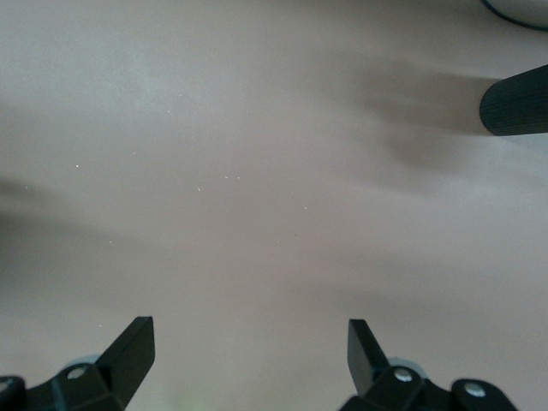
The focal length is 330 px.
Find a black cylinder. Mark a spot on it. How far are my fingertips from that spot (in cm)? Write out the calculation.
Where the fingertips would meet: pixel (254, 327), depth ≈ 16.4 cm
Black cylinder: pixel (515, 103), depth ≈ 46.1 cm
Ahead = object depth − fingertip depth = 46.1 − 16.4 = 29.7 cm
Right of the fingertips ≈ 34.6 cm
Down from the fingertips ≈ -20.5 cm
Total distance = √(ahead² + right² + down²) = √(29.7² + 34.6² + (-20.5)²) = 50.0 cm
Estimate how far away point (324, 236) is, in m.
0.60
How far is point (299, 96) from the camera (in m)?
0.56
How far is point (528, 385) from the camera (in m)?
0.65
